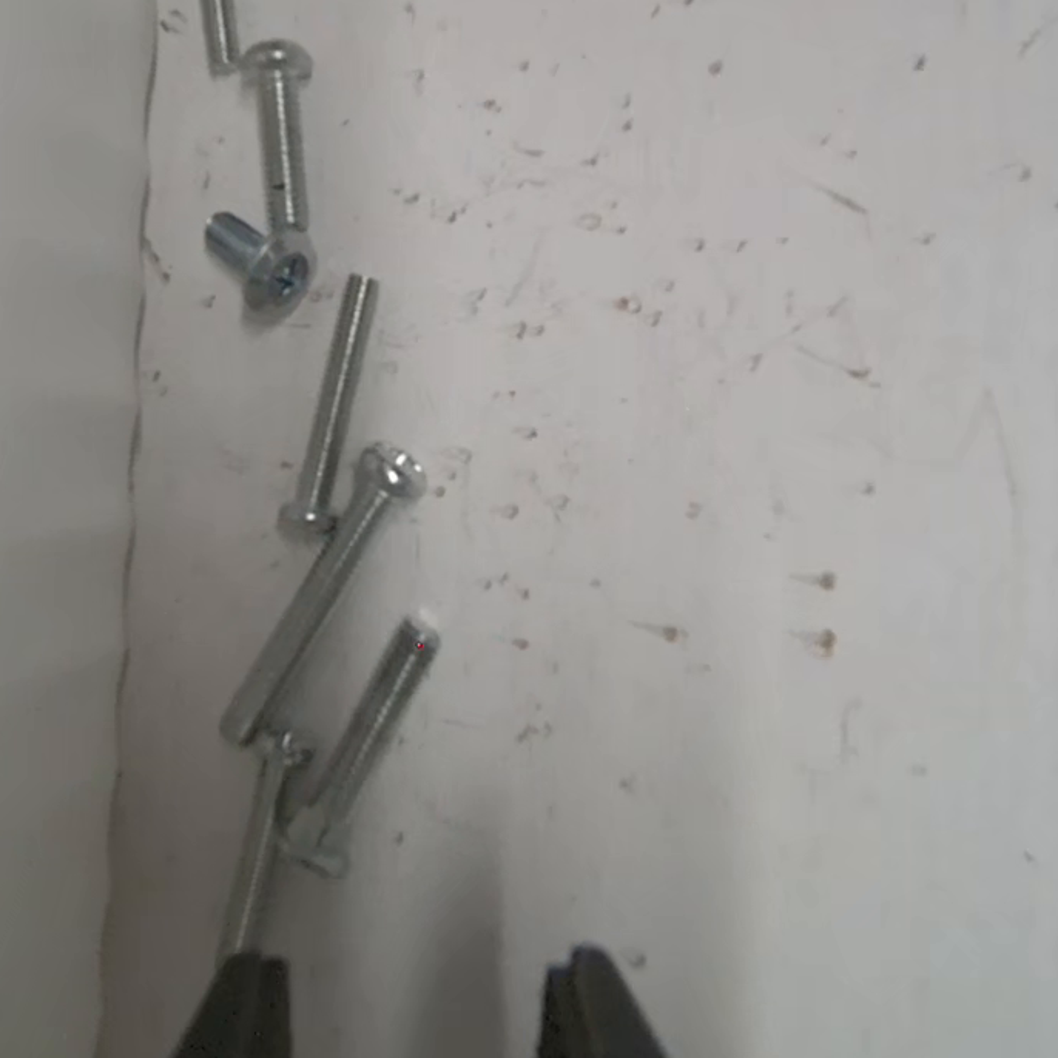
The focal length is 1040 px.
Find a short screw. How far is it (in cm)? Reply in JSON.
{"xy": [307, 515], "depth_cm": 14.0}
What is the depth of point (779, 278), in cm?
12.7
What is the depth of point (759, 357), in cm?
12.7
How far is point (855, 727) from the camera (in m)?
0.12
